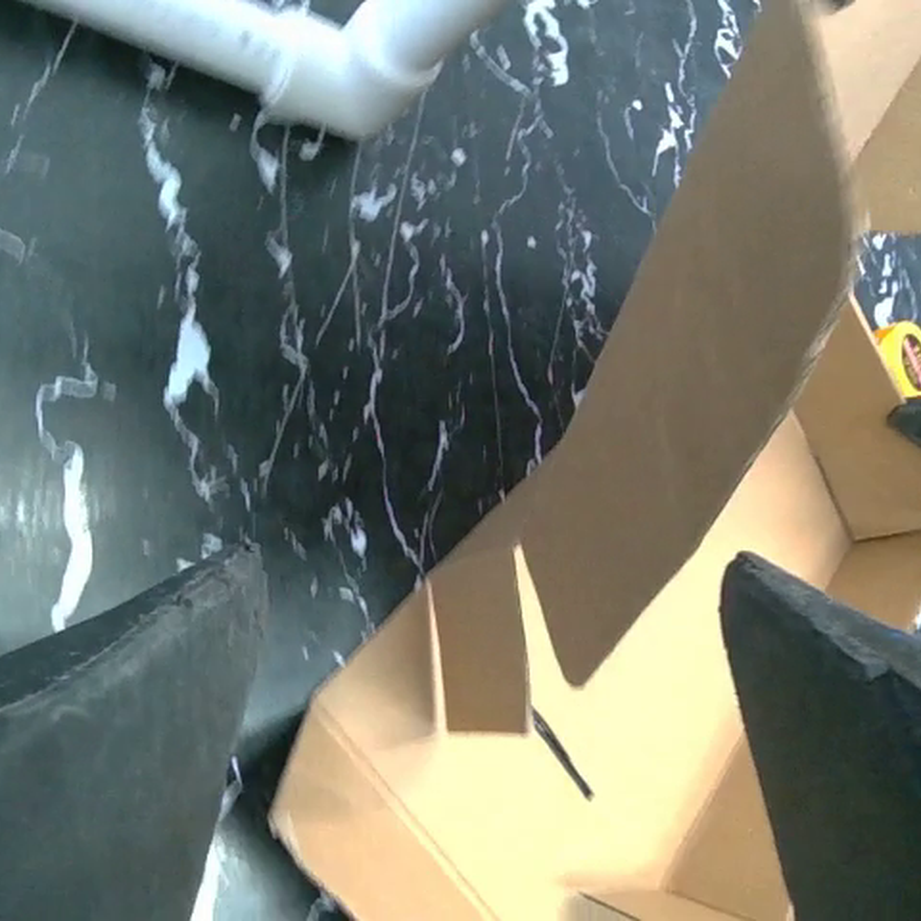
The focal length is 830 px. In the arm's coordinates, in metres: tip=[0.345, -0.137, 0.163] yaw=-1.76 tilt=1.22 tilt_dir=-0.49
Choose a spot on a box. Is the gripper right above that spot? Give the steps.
Box: pixel (520, 778)
Spot straight below the gripper: (202, 609)
Error right in the image ≈ 0.129 m
Error up in the image ≈ -0.060 m
Image right, in the arm's axes = (cos(yaw), sin(yaw)) = (cos(-1.76), sin(-1.76)) = (-0.188, -0.982)
Image up, in the arm's axes = (-sin(yaw), cos(yaw)) = (0.982, -0.188)
Move = error right × image right + error up × image up = 0.129 × (-0.188, -0.982) + (-0.060) × (0.982, -0.188) = (-0.083, -0.115) m
New position = tip + move = (0.345, -0.137) + (-0.083, -0.115) = (0.262, -0.252) m
Length of the move = √((-0.083)² + (-0.115)²) = 0.142 m
Lined up (within 0.02 m)? 0.142 ≥ 0.02, so no
